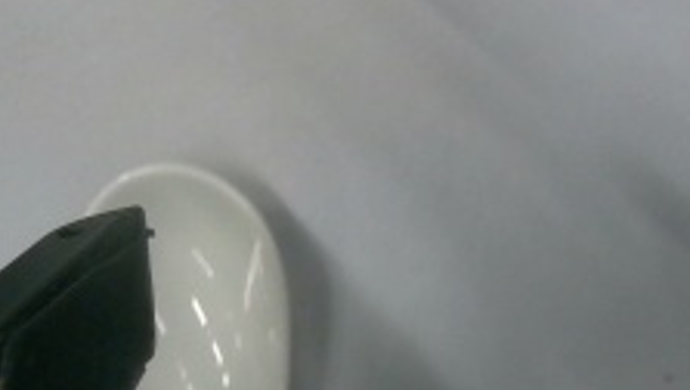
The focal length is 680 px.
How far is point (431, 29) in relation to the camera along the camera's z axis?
0.550 feet

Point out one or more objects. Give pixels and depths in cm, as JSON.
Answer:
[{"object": "white ceramic spoon", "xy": [208, 376], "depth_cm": 14.4}]

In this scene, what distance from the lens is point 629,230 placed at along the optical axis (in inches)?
5.63

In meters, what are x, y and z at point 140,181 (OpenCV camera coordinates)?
(-0.041, -0.003, 0.139)

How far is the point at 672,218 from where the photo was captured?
0.468 ft

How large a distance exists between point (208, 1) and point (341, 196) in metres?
0.067

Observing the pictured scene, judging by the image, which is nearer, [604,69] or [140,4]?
[604,69]

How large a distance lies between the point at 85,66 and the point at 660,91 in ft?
0.469

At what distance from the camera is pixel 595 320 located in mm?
137

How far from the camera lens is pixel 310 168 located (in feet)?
0.520

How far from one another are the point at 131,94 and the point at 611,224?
0.120 meters

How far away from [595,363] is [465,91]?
6.8cm

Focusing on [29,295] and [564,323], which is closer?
[29,295]

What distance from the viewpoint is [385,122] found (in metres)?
0.160

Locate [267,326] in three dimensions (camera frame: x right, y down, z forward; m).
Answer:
(-0.016, 0.028, 0.143)

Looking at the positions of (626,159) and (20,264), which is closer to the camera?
(20,264)

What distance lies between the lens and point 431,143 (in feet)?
0.513

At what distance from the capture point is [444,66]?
163mm
